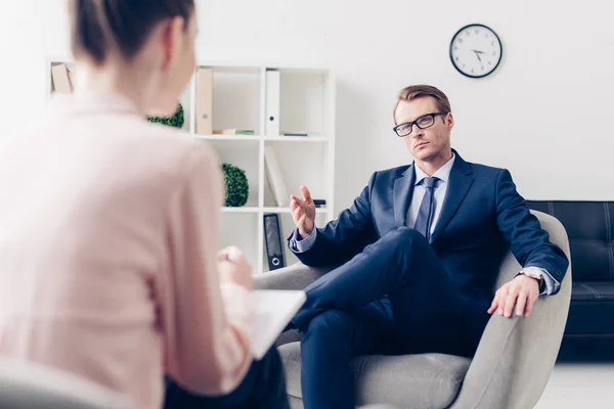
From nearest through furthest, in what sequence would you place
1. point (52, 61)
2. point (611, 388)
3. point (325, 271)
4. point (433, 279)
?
1. point (433, 279)
2. point (325, 271)
3. point (611, 388)
4. point (52, 61)

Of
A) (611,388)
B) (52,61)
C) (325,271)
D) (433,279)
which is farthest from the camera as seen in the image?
(52,61)

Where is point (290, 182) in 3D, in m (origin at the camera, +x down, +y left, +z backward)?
(-0.12, 0.10, -3.77)

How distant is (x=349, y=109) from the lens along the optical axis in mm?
3750

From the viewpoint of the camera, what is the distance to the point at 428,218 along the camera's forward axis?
7.47ft

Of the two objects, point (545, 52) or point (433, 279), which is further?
point (545, 52)

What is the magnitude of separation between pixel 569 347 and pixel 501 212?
185cm

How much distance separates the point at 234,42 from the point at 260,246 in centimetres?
115

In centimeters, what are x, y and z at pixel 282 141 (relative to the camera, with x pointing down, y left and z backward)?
(-35, 13, -373)

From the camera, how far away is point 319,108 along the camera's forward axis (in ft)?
12.4

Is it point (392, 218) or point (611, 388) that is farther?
point (611, 388)

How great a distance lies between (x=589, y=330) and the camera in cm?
309

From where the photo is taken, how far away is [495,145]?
3.79 meters

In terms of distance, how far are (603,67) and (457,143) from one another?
0.97 metres

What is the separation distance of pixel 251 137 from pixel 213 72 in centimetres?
49

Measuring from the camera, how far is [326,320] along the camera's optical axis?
1781 millimetres

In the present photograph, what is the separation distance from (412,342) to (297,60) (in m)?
2.19

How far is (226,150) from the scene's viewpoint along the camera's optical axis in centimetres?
374

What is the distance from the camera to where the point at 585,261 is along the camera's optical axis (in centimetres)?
349

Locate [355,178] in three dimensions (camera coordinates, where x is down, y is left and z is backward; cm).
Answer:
(-15, -27, -378)

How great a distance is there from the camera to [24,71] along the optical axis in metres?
3.65

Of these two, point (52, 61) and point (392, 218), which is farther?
point (52, 61)

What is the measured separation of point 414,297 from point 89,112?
127 centimetres
